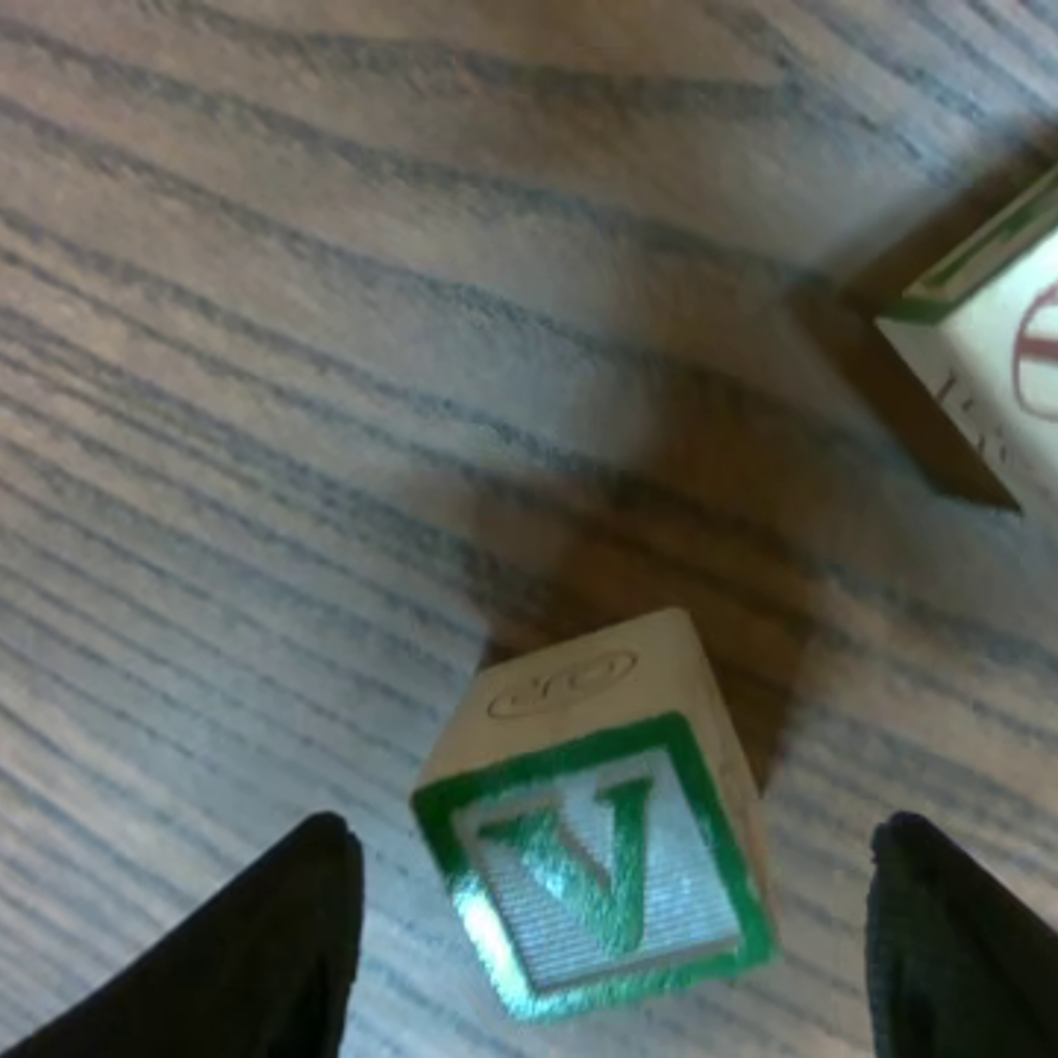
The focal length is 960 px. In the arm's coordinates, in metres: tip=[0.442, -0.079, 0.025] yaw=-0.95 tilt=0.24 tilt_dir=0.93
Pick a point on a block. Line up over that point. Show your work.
Block: pixel (586, 803)
Where the gripper would land: (590, 868)
Gap right in the picture ~ 0.000 m
Gap up in the picture ~ 0.009 m
Picture right, in the arm's axes = (cos(yaw), sin(yaw)) = (cos(-0.95), sin(-0.95)) = (0.582, -0.813)
Picture up, in the arm's axes = (-sin(yaw), cos(yaw)) = (0.813, 0.582)
Move = gap right * picture right + gap up * picture up = 0.000 * (0.582, -0.813) + 0.009 * (0.813, 0.582) = (0.007, 0.005) m
Goal = tip + move = (0.442, -0.079) + (0.007, 0.005) = (0.449, -0.074) m
Length of the move = sqrt(0.007**2 + 0.005**2) = 0.009 m
Lined up before the move (within 0.02 m)? 0.009 < 0.02, so yes
